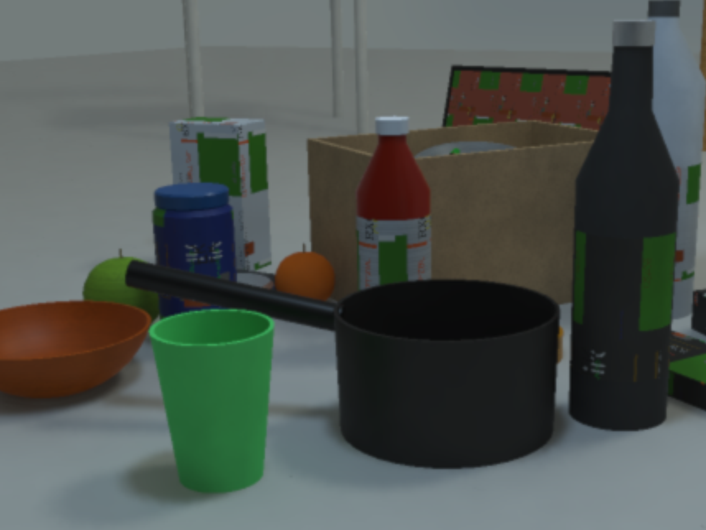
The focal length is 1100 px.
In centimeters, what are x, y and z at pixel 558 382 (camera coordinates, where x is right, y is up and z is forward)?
(17.6, -10.1, 93.6)

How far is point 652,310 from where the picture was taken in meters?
0.81

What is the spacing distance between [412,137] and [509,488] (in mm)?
608

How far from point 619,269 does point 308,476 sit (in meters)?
0.27

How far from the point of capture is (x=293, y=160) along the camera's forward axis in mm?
2224

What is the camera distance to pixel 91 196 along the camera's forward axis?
187.3cm

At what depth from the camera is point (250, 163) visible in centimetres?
131.4

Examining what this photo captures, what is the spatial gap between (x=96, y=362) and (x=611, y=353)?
411mm

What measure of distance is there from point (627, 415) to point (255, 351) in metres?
0.30

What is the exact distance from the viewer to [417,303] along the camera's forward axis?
0.91 m

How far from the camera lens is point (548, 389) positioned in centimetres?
79.8

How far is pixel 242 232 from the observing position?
51.70 inches

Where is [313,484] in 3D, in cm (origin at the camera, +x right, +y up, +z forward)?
(-2.7, -15.1, 75.2)

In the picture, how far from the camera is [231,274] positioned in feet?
3.38
